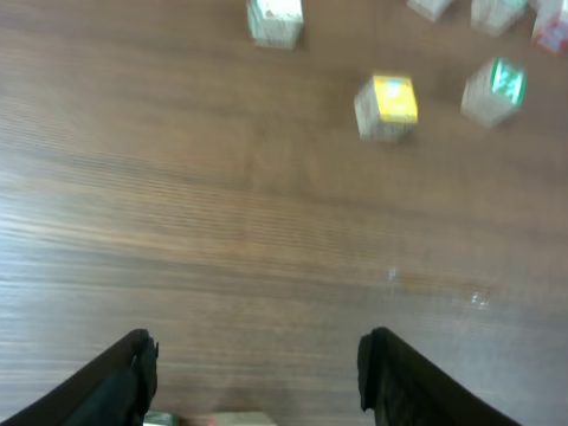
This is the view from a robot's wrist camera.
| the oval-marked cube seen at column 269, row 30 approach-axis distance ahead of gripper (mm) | 235 |
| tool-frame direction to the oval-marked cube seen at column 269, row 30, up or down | up |
